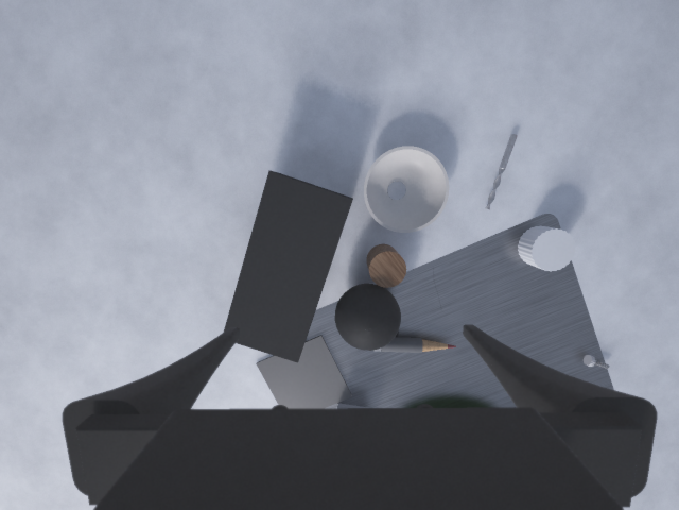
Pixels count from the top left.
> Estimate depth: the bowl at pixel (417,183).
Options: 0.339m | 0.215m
0.339m
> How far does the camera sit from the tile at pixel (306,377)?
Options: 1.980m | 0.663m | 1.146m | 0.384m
0.384m
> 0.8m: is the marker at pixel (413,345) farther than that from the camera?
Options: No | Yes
No
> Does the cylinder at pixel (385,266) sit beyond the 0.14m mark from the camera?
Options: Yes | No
Yes
